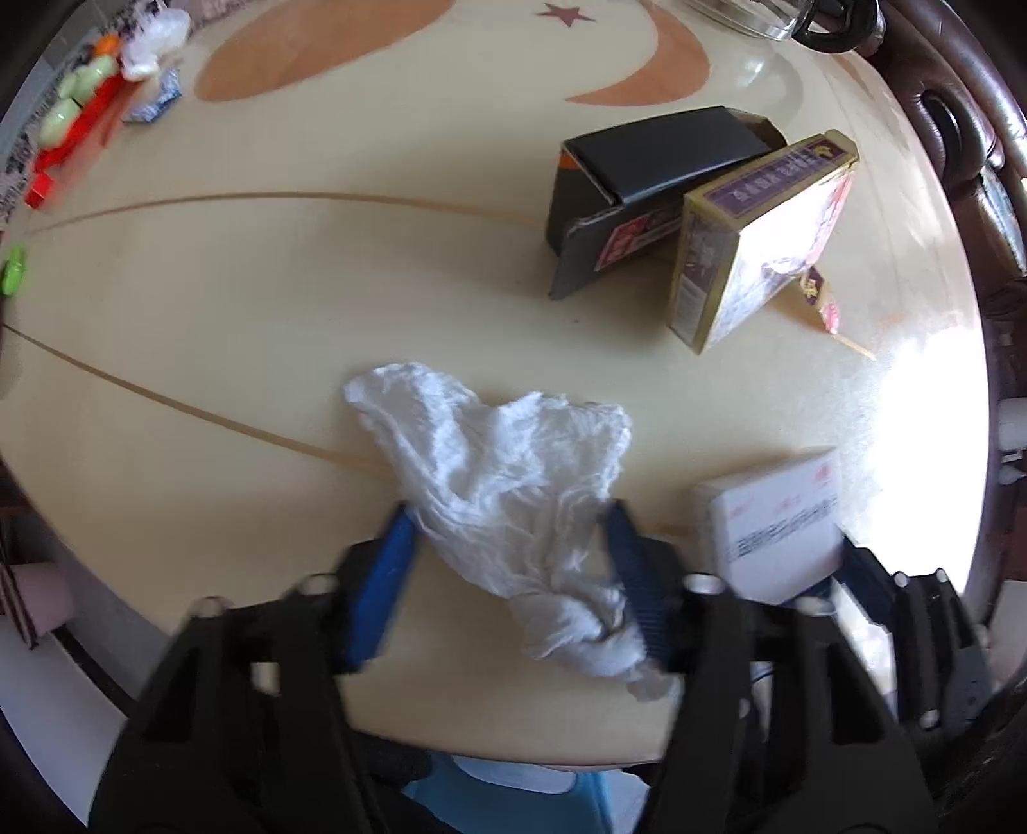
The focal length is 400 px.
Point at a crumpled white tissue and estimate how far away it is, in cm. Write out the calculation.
Pixel: (515, 489)
Opposite edges: (454, 570), (620, 472)
Apparent span = √((620 - 454)² + (570 - 472)²) = 193 px
True span ≈ 5.8 cm
Distance from the camera = focal length · true span / apparent span = 400 · 5.8 / 193 = 12.0 cm
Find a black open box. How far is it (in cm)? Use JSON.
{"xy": [642, 187], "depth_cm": 8.3}
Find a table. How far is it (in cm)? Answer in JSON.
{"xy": [257, 308], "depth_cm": 13.5}
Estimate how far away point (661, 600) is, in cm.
7.0
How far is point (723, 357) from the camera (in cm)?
14.2
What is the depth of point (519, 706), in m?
0.127
